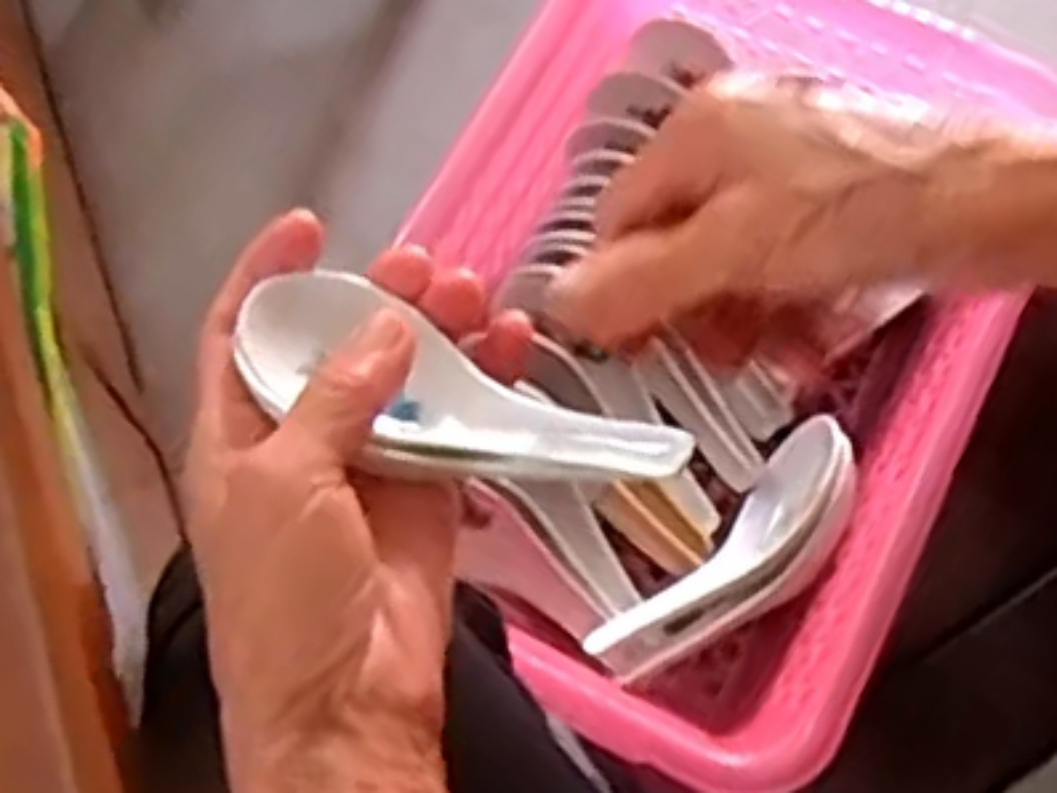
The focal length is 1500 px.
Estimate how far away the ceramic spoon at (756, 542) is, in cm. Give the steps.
Opposite edges: (616, 679), (851, 443)
Real span parallel to the image plane ≈ 12.6 cm
Apparent span = √((851 − 616)² + (679 − 443)²) = 333 px
Depth = focal length × real span / apparent span = 1500 × 12.6 / 333 = 56.8 cm
